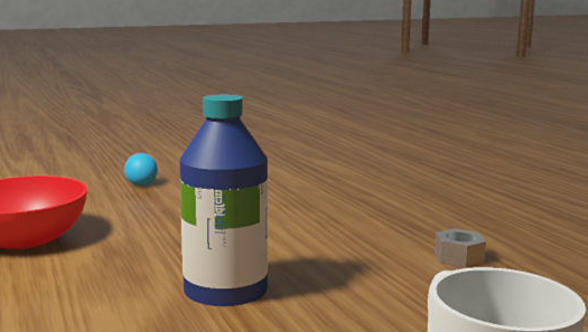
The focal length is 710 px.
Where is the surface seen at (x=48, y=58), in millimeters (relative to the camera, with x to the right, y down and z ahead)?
(-807, -354, 2290)

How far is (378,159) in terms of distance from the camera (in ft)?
3.269

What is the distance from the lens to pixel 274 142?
3.591 ft

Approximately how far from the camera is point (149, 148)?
1.050 m

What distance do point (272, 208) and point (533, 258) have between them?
0.892 feet

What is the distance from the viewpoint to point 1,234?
0.613 meters

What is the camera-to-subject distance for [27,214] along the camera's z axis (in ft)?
1.995

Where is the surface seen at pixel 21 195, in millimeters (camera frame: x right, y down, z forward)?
(-280, 30, 715)

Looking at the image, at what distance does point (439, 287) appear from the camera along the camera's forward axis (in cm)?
40.5

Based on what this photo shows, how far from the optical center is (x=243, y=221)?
1.728 ft

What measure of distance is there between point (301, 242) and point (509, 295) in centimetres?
28.1

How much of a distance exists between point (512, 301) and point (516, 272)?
1.8 cm

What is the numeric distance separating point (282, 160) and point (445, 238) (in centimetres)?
38.9

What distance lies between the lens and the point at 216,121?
0.525 metres
